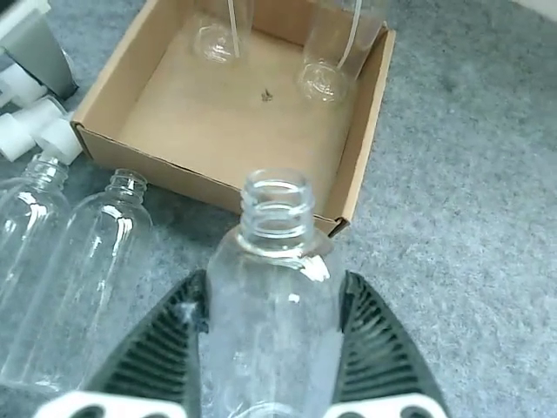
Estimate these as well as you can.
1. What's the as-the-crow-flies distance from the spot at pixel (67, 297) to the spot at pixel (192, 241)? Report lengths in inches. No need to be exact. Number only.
3
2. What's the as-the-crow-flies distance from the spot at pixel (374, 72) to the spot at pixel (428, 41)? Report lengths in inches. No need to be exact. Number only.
4
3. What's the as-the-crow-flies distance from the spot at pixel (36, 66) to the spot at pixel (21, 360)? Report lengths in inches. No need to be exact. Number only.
6
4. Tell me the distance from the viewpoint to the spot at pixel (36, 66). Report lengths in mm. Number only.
207
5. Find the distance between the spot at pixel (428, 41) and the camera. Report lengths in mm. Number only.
334
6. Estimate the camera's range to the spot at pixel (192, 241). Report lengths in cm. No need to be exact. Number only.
23
